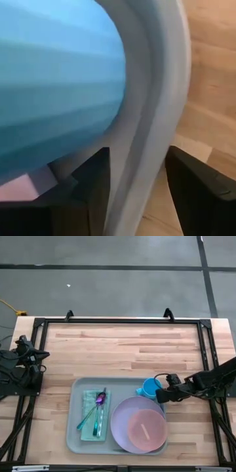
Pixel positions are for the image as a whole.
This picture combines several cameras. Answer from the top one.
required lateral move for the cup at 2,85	left
